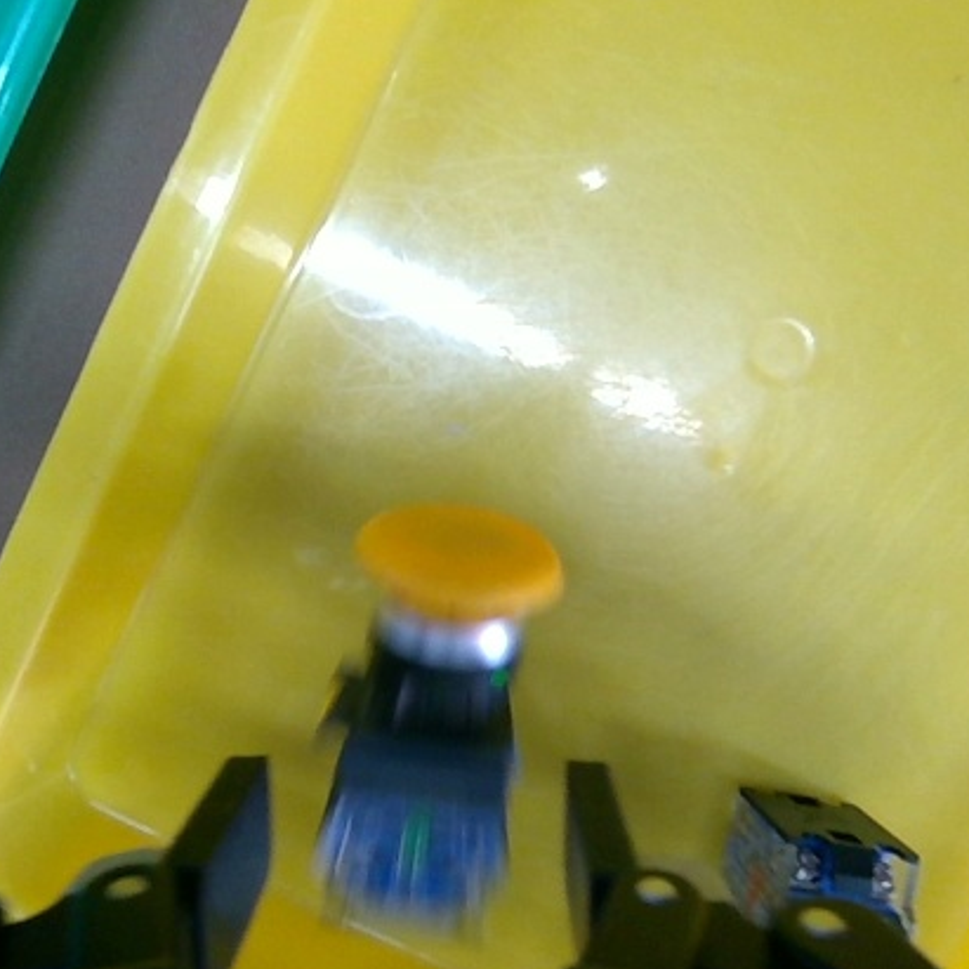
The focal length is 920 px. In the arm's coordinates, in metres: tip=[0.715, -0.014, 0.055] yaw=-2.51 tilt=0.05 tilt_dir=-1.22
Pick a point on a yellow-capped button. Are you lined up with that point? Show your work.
Yellow-capped button: at (430, 724)
Where the gripper would land: (423, 797)
Offset right in the image: about 0.001 m
Offset up in the image: about 0.013 m
Image right, in the arm's axes = (cos(yaw), sin(yaw)) = (cos(-2.51), sin(-2.51)) = (-0.807, -0.590)
Image up, in the arm's axes = (-sin(yaw), cos(yaw)) = (0.590, -0.807)
Move = offset right * image right + offset up * image up = 0.001 * (-0.807, -0.590) + 0.013 * (0.590, -0.807) = (0.007, -0.011) m
Target = tip + move = (0.715, -0.014) + (0.007, -0.011) = (0.722, -0.025) m
Distance to move = sqrt(0.007^2 + (-0.011)^2) = 0.013 m
Lined up (within 0.02 m)? 0.013 < 0.02, so yes
